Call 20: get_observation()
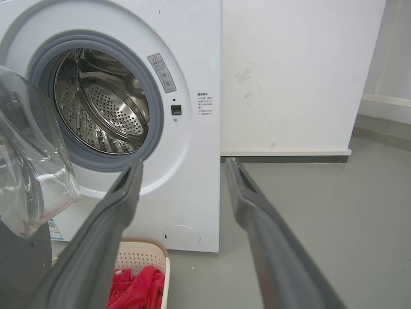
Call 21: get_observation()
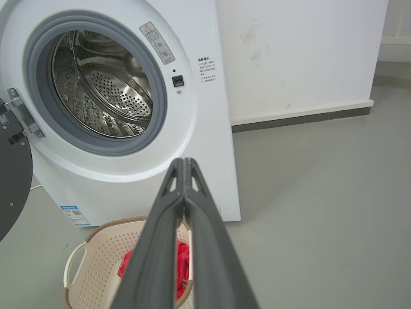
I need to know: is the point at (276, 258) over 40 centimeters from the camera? Yep
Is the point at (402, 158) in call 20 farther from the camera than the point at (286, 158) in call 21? Yep
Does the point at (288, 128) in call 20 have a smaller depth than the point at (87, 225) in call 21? Nope
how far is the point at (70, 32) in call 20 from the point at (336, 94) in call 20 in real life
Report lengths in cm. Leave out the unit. 107.2
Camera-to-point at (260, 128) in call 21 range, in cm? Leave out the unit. 114.7
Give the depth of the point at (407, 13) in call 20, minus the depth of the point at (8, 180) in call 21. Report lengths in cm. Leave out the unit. 75.9
